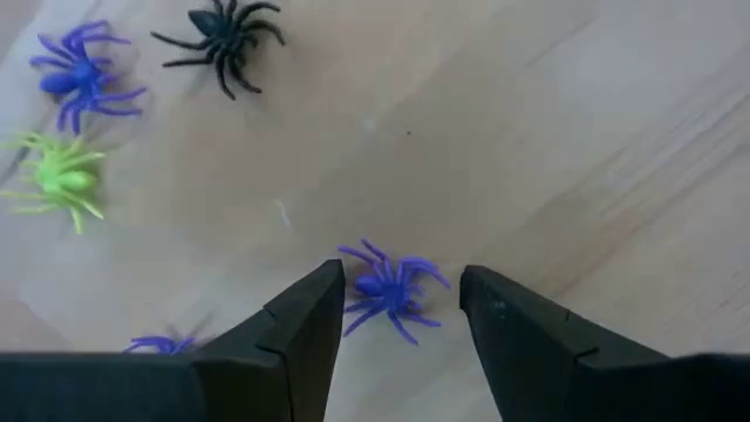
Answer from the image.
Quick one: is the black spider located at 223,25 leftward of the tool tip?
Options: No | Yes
Yes
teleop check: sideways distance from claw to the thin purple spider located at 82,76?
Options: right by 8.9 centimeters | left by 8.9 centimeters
left by 8.9 centimeters
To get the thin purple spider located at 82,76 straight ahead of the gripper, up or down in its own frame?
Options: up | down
up
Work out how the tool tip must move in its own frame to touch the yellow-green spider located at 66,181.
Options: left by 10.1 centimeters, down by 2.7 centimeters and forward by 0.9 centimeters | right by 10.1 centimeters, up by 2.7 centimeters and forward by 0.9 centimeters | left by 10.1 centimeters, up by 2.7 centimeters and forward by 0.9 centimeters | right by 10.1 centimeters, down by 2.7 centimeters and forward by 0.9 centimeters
left by 10.1 centimeters, up by 2.7 centimeters and forward by 0.9 centimeters
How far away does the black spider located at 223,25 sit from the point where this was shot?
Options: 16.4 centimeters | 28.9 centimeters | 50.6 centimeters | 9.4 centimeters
9.4 centimeters
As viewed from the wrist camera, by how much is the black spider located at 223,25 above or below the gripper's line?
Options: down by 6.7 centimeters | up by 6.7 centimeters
up by 6.7 centimeters
